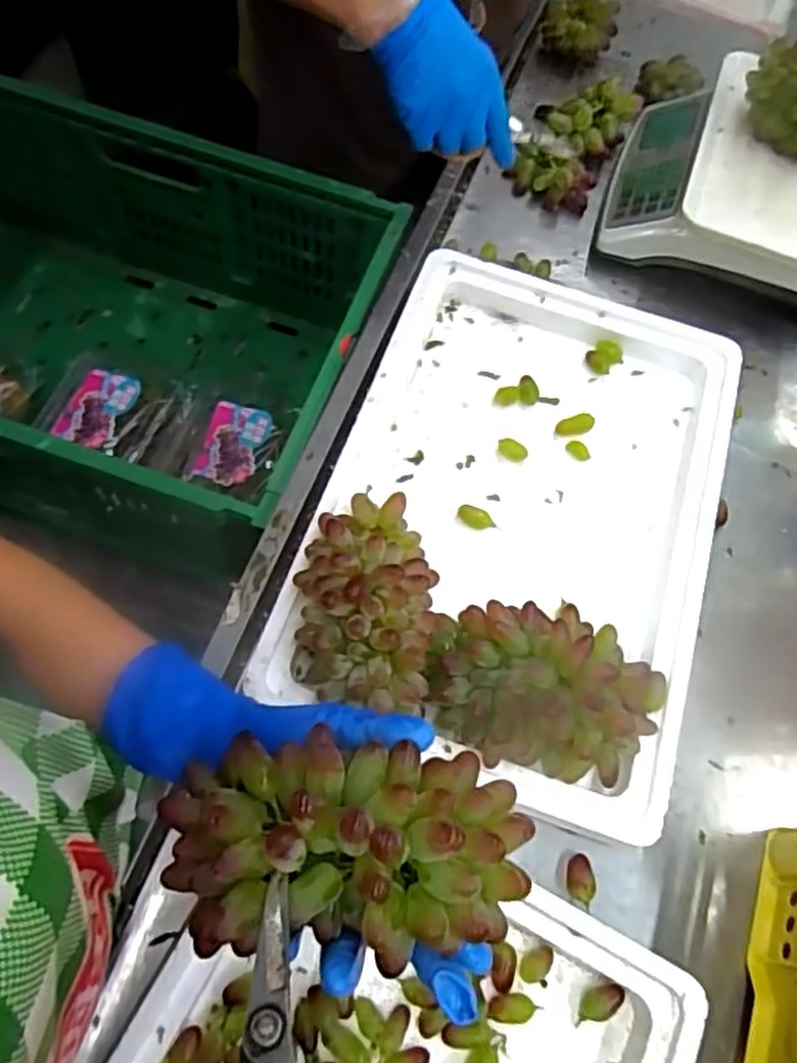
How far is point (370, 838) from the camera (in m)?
0.251
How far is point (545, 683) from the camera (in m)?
0.456
